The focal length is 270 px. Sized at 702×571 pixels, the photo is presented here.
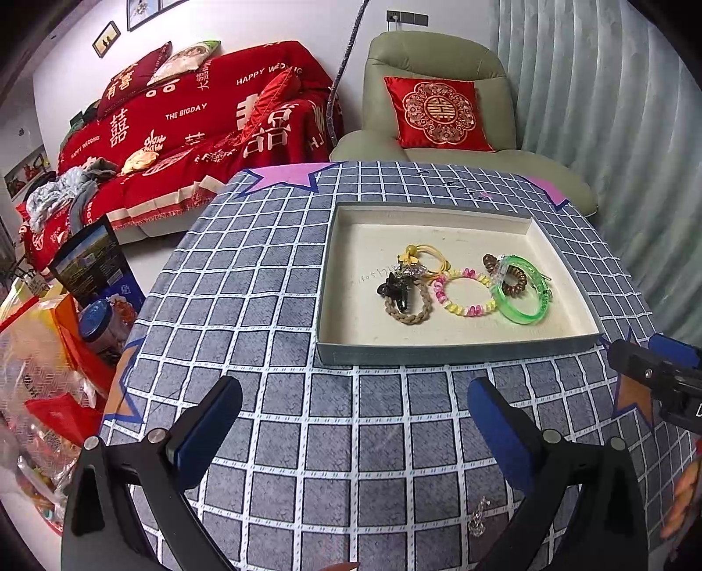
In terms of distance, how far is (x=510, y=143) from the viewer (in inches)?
39.93

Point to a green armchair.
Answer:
(439, 66)

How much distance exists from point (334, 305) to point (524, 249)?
280 millimetres

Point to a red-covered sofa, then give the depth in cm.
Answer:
(198, 123), 114.4 cm

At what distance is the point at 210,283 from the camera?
0.296m

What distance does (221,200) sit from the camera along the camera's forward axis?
1.415 ft

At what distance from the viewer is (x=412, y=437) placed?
18.4 cm

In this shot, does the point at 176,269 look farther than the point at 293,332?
Yes

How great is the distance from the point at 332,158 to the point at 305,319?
25.15 inches

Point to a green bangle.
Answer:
[518, 314]

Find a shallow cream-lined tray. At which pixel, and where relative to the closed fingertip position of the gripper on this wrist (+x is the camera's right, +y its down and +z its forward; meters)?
[439,352], offset (0.067, 0.005, 0.071)

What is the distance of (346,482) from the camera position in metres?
0.162

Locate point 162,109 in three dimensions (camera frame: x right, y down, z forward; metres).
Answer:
(-1.209, -1.203, 1.050)

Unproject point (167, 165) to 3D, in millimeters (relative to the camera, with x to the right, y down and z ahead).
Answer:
(-865, -625, 918)

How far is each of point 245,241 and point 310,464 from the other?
0.295 m

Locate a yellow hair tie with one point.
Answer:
(428, 257)

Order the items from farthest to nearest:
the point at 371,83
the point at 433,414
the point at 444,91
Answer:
1. the point at 371,83
2. the point at 444,91
3. the point at 433,414

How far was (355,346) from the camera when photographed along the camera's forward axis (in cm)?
19.9

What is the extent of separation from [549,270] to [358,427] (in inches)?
12.25

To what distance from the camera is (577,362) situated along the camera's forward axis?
0.210m

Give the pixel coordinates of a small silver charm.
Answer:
(478, 518)

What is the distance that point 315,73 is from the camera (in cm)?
111.7

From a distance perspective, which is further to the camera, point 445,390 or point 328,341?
point 328,341
